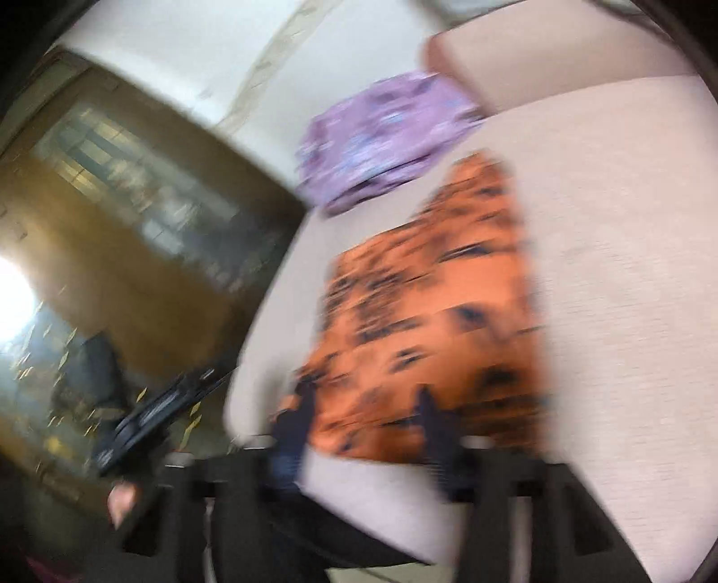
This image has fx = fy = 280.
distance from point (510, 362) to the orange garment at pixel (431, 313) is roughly 68 mm
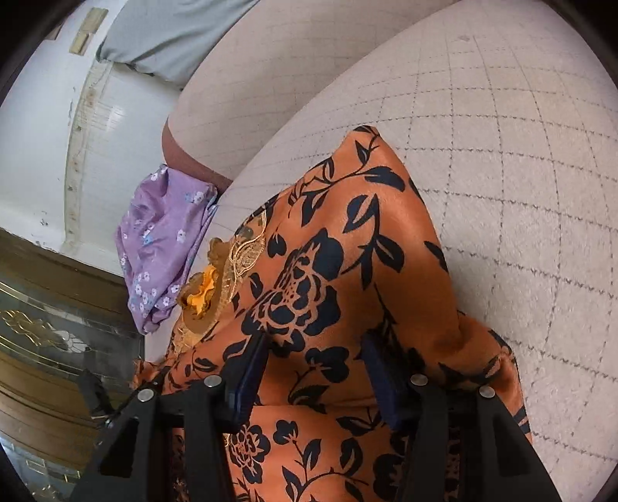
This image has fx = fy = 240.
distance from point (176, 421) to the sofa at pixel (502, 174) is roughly 184 mm
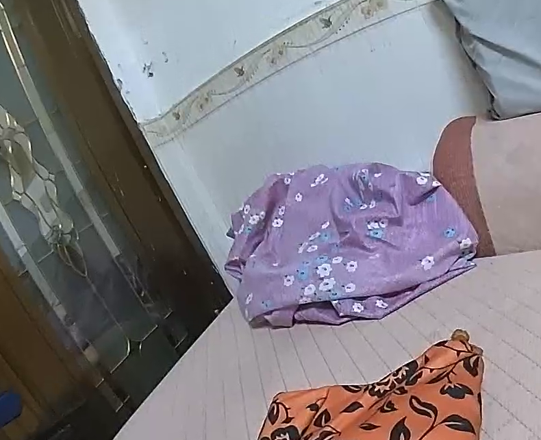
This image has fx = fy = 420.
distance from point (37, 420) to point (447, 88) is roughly 1218 mm
